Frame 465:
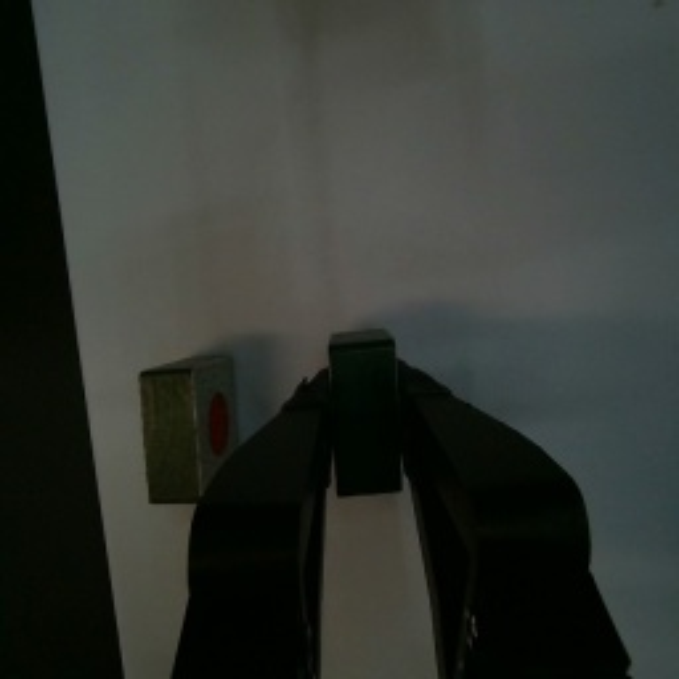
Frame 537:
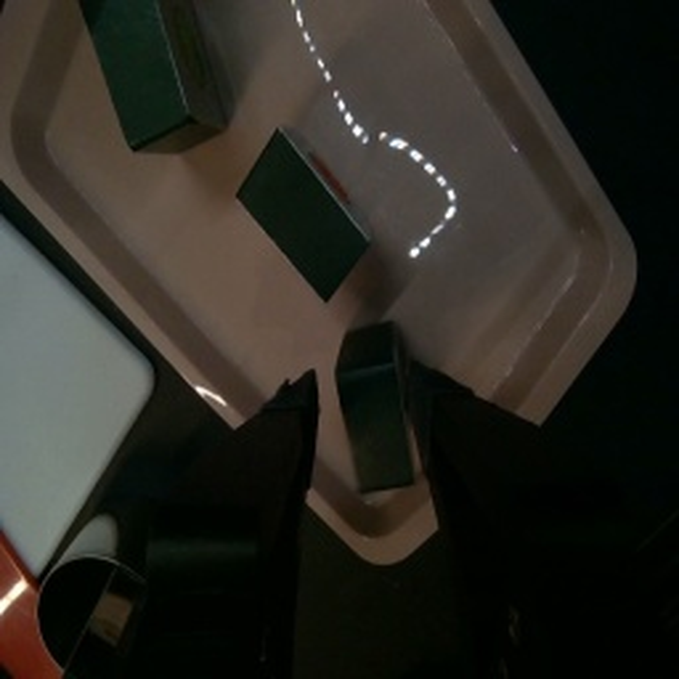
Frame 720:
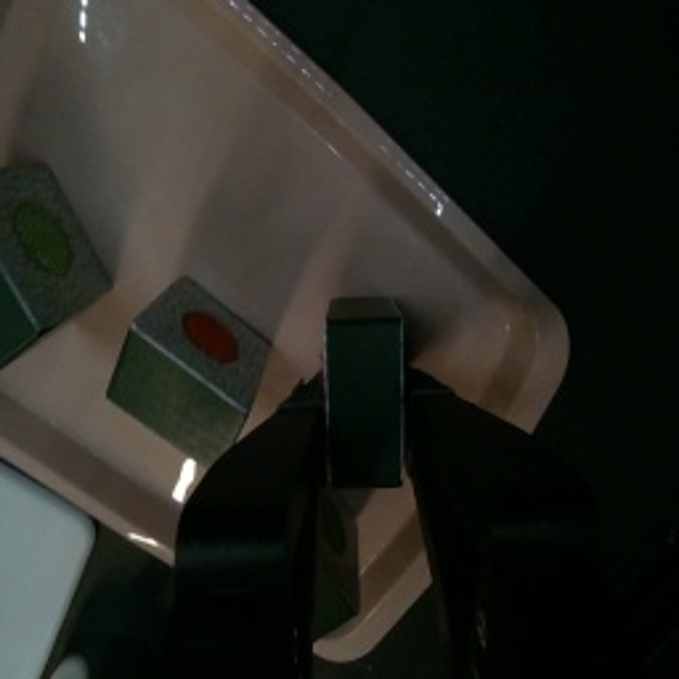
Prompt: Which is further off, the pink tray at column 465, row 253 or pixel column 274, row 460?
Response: The pink tray at column 465, row 253 is the farther one.

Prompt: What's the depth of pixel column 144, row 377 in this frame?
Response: Around 12.2cm.

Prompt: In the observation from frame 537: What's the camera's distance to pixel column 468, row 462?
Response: 9.2cm.

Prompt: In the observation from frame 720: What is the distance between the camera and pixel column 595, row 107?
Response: Around 13.3cm.

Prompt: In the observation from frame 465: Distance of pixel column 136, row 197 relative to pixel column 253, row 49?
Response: It comes to 7.4cm.

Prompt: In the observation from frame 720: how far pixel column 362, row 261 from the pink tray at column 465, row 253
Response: Straight line: 3.5cm.

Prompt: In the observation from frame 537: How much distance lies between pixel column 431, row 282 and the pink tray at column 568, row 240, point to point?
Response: About 5.7cm.

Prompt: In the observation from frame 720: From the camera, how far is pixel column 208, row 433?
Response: I'd say 12.7cm.

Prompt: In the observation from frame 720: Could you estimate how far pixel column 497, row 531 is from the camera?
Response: About 7.1cm.

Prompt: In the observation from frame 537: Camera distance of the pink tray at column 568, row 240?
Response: That's 16.9cm.

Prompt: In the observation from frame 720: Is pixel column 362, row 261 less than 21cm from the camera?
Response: Yes.

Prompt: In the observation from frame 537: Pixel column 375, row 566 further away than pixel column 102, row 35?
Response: Yes.

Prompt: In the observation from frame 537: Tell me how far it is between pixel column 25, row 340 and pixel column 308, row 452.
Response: Somewhere around 14.0cm.

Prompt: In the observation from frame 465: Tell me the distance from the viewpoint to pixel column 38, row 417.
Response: Estimated at 19.1cm.

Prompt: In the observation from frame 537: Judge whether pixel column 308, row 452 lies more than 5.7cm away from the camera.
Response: Yes.

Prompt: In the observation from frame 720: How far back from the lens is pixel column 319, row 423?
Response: That's 11.4cm.

